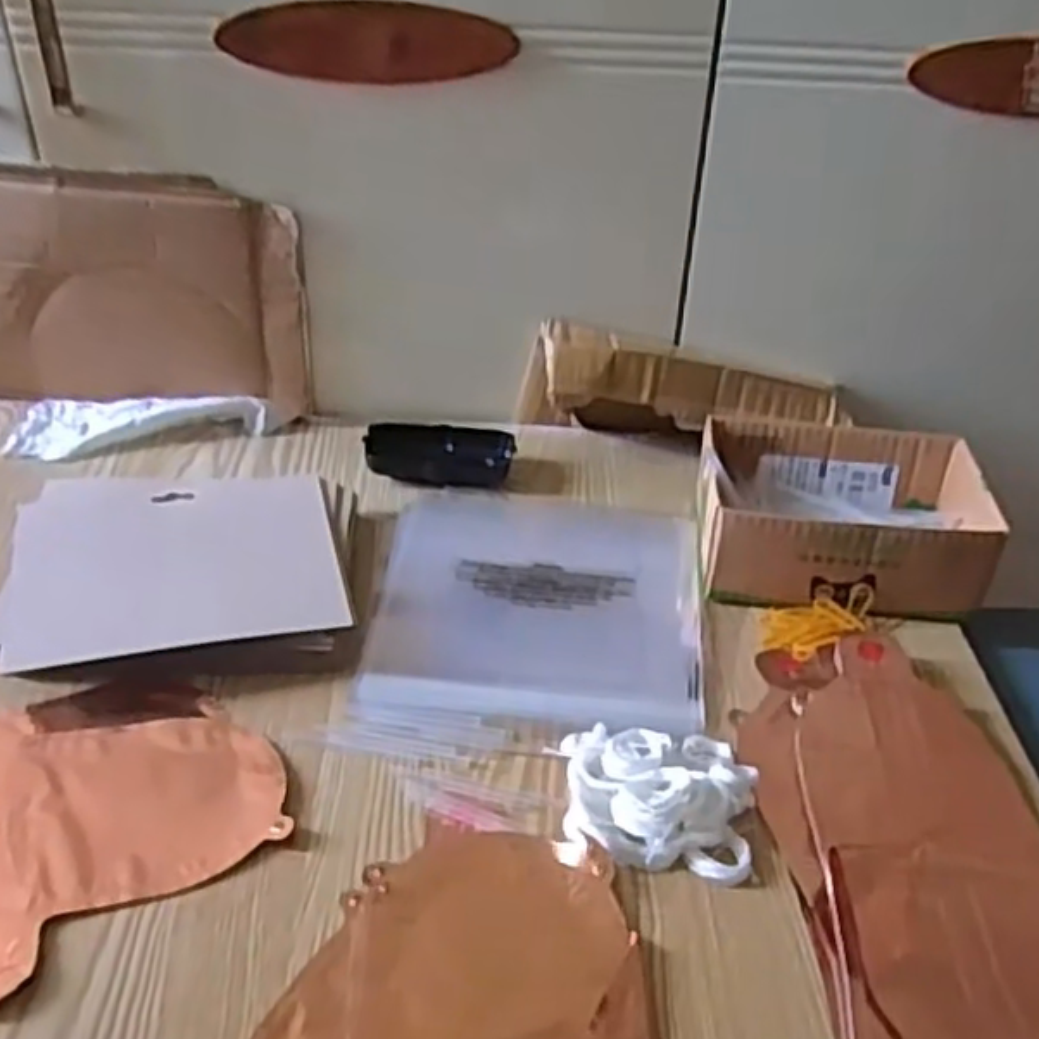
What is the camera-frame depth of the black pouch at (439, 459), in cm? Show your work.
Edge pixels: (363, 453), (513, 458)
Actual size parallel to the image plane ~ 11.1 cm
Apparent size = sqrt((513 - 363)**2 + (458 - 453)**2) = 150 px
Focal length ~ 1080 px
Depth = focal length * actual size / apparent size = 1080 * 11.1 / 150 = 79.9 cm
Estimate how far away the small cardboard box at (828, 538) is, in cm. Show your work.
Edge pixels: (701, 506), (1008, 532)
Actual size parallel to the image plane ~ 20.8 cm
Apparent size = sqrt((1008 - 701)**2 + (532 - 506)**2) = 308 px
Depth = focal length * actual size / apparent size = 1080 * 20.8 / 308 = 72.9 cm
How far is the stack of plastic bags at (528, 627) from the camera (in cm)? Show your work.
Edge pixels: (367, 622), (701, 655)
Actual size parallel to the image plane ~ 21.6 cm
Apparent size = sqrt((701 - 367)**2 + (655 - 622)**2) = 336 px
Depth = focal length * actual size / apparent size = 1080 * 21.6 / 336 = 69.4 cm
